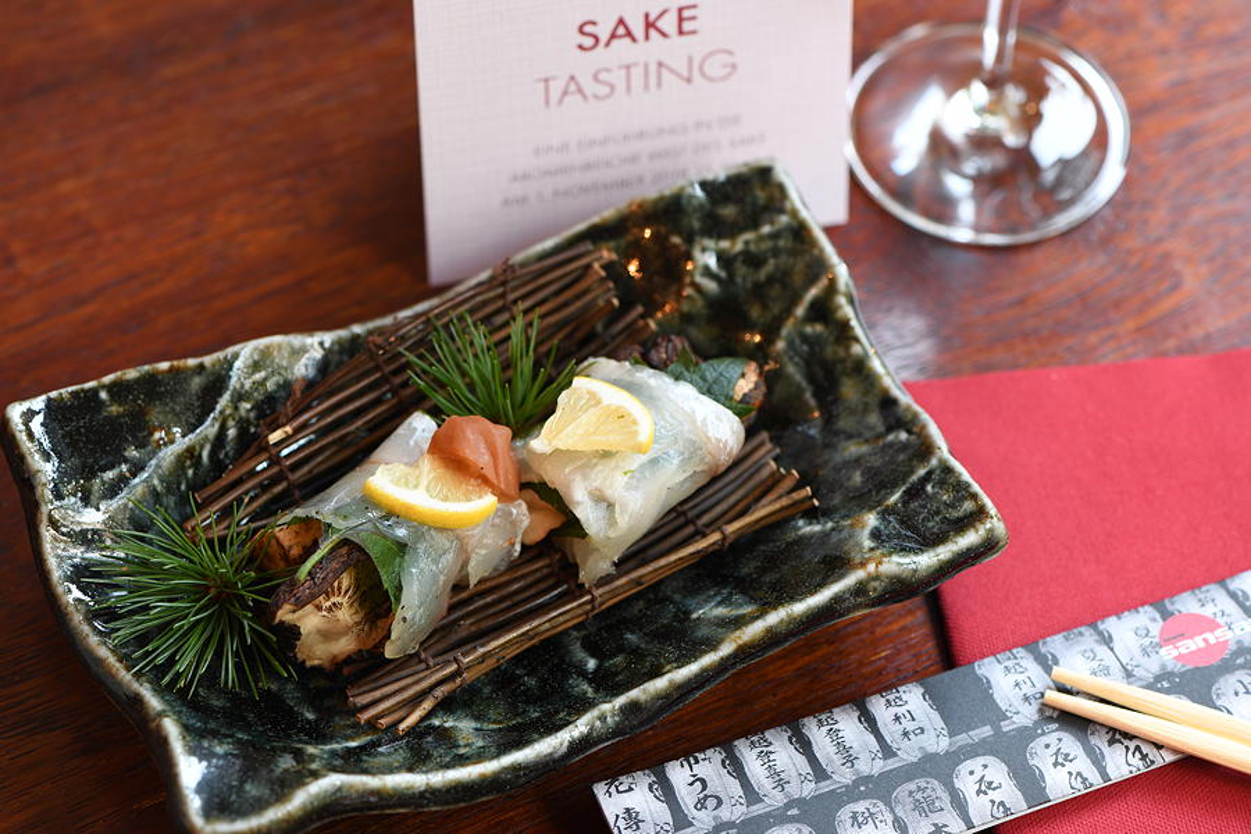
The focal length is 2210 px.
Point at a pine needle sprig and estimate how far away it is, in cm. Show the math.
Location: (191, 603)
Opposite edges: (111, 533), (288, 676)
Size in pixels = sqrt((288 - 111)**2 + (676 - 533)**2) = 228 px
Actual size ~ 5.5 cm
Distance from the camera = focal length * actual size / size in pixels = 2210 * 5.5 / 228 = 53.3 cm
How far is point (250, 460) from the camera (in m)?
0.569
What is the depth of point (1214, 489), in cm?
60.2
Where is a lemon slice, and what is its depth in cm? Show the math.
Location: (430, 494)
Opposite edges: (366, 481), (495, 506)
Size in pixels = sqrt((495 - 366)**2 + (506 - 481)**2) = 131 px
Actual size ~ 3.2 cm
Distance from the camera = focal length * actual size / size in pixels = 2210 * 3.2 / 131 = 54.0 cm
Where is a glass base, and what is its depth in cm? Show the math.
Location: (984, 135)
Opposite edges: (851, 116), (1126, 157)
Size in pixels = sqrt((1126 - 851)**2 + (157 - 116)**2) = 278 px
Actual size ~ 8.6 cm
Distance from the camera = focal length * actual size / size in pixels = 2210 * 8.6 / 278 = 68.4 cm
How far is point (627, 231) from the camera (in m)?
0.613
